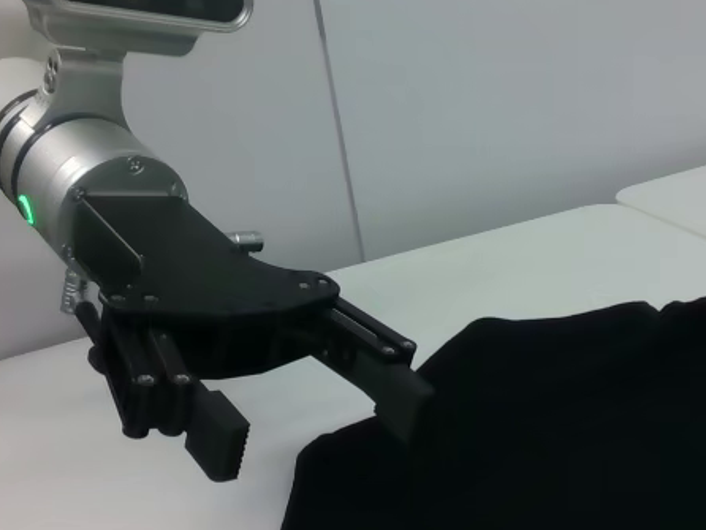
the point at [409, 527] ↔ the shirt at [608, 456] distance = 4.0in
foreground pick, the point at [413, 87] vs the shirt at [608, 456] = the shirt at [608, 456]
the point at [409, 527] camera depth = 17.4in
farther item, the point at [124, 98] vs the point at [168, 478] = the point at [124, 98]
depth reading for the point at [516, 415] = 20.2in
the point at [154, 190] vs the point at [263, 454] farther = the point at [263, 454]
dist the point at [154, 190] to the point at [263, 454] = 7.6in
